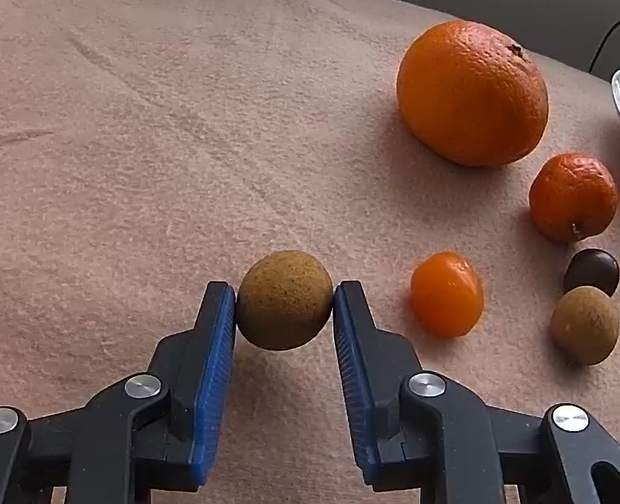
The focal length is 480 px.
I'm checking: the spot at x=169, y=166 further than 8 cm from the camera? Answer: yes
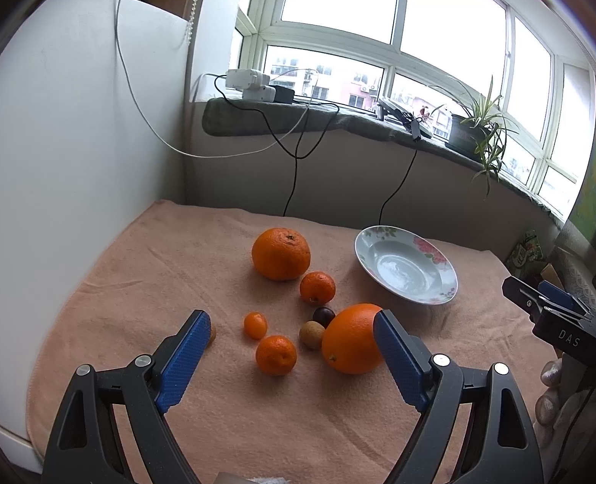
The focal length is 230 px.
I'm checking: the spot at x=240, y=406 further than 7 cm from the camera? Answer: yes
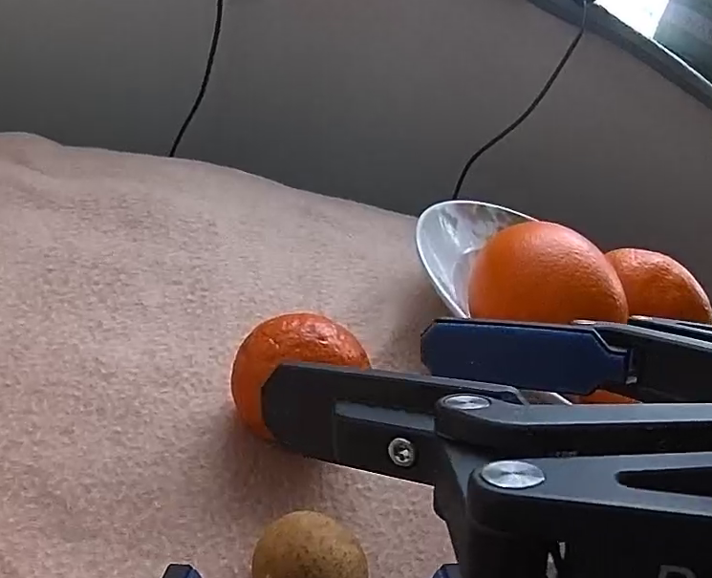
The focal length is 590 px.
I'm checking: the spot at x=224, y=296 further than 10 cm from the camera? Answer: yes
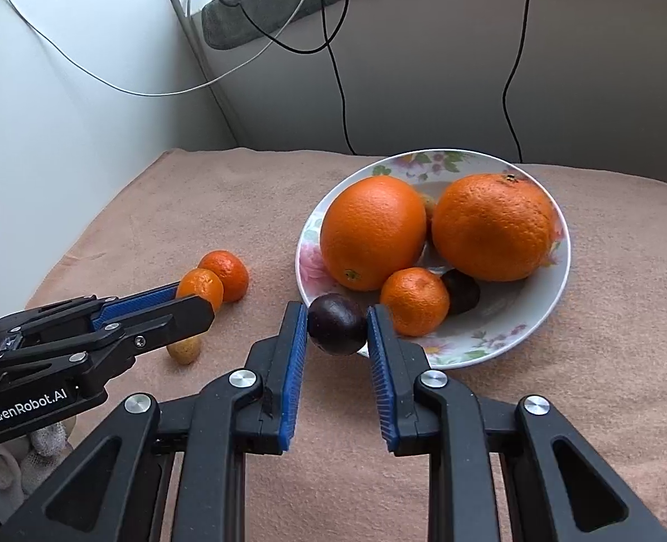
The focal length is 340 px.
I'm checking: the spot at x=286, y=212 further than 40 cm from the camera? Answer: no
